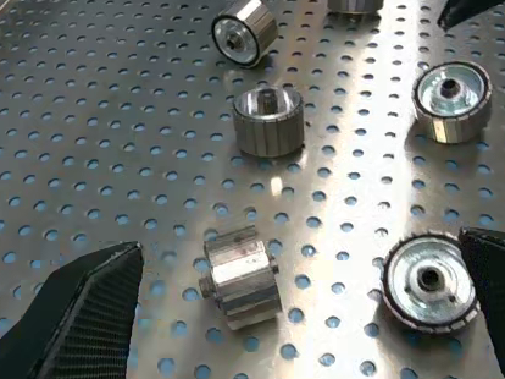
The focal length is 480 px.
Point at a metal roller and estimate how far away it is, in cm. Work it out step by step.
Pixel: (451, 95)
Edge pixels: (445, 65), (463, 141)
Apparent span = sqrt((463 - 445)^2 + (141 - 65)^2) = 78 px
Physical span ≈ 4.1 cm
Depth = focal length * physical span / apparent span = 480 * 4.1 / 78 = 25.2 cm
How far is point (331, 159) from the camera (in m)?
0.251
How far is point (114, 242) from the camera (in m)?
0.230
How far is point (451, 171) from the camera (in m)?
0.242
